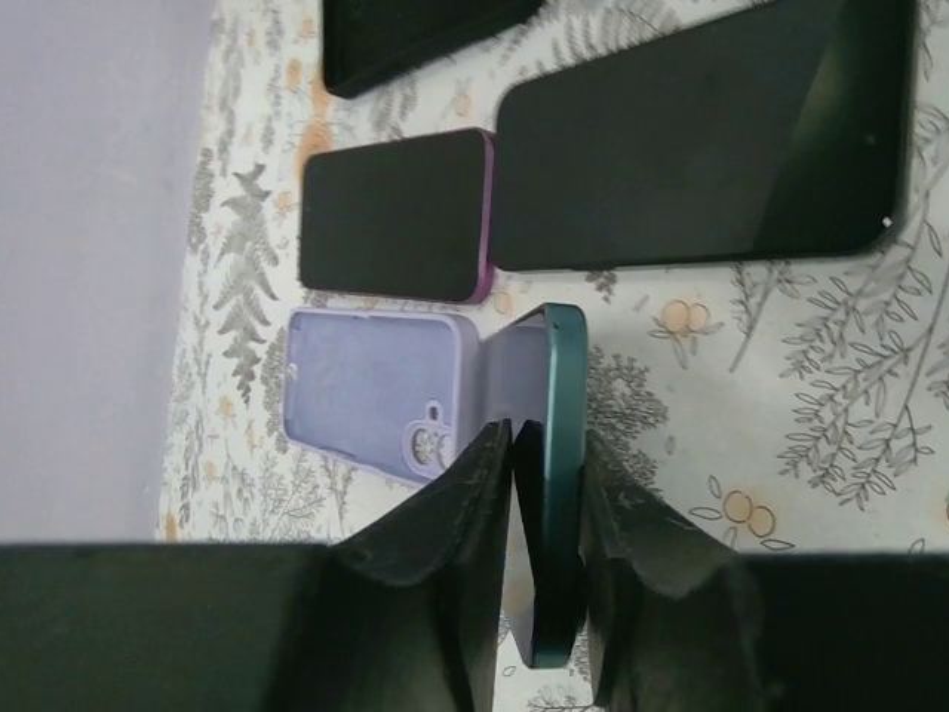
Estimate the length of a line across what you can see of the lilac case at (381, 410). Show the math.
Physical size ≈ 7.7 cm
Opposite edges: (379, 470), (386, 312)
Size in the image = √((386 - 379)² + (470 - 312)²) = 158 px
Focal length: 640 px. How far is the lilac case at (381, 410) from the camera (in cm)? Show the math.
Distance from the camera = focal length × physical size / size in the image = 640 × 7.7 / 158 = 31.2 cm
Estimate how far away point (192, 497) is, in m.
0.488
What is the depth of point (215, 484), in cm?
45.4
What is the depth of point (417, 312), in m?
0.294
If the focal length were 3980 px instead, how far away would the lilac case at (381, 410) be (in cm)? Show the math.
Distance from the camera = focal length × physical size / size in the image = 3980 × 7.7 / 158 = 194.0 cm
